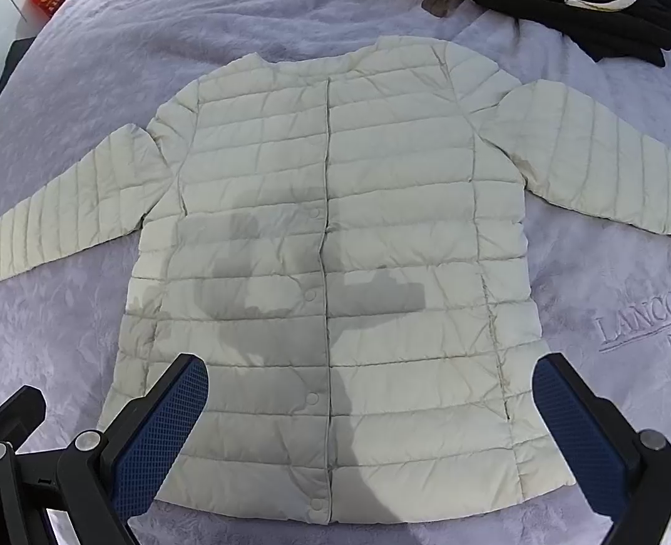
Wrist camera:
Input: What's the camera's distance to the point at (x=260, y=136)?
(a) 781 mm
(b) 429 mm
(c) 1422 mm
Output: b
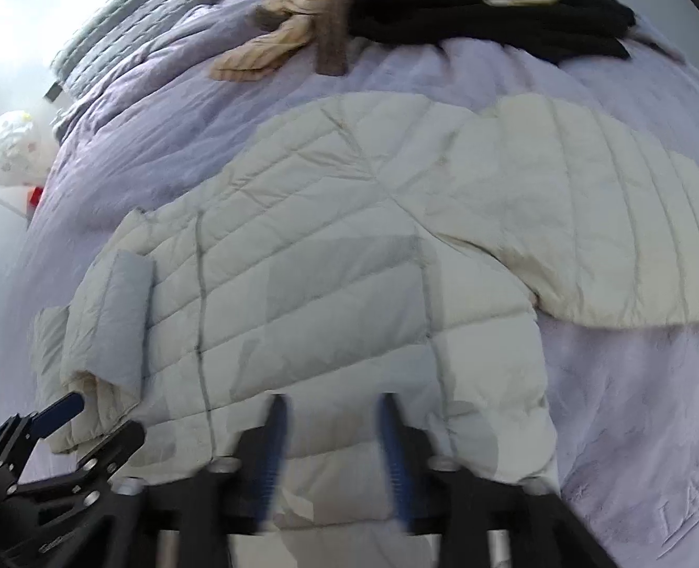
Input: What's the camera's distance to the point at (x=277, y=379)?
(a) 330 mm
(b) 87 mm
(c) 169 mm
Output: c
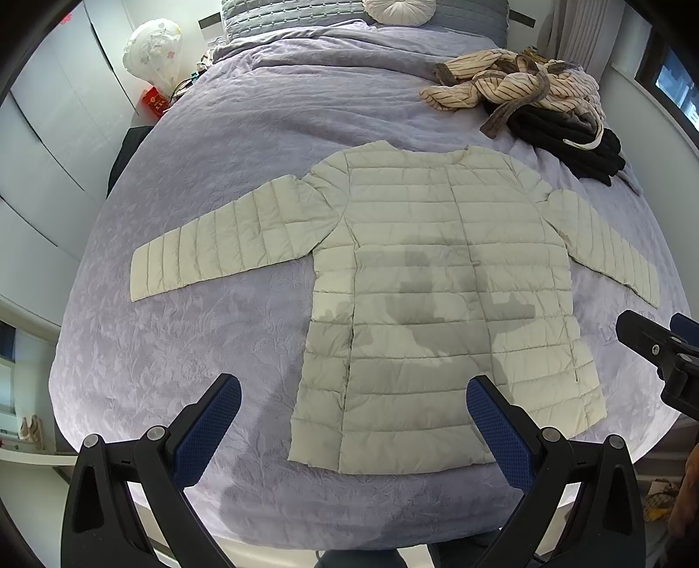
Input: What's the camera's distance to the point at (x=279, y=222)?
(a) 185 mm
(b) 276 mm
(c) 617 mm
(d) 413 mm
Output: d
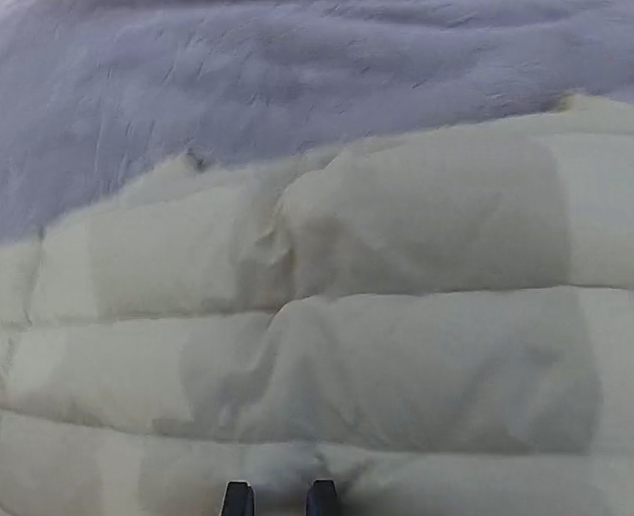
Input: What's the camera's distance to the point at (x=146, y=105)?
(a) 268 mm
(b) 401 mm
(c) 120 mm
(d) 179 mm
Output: a
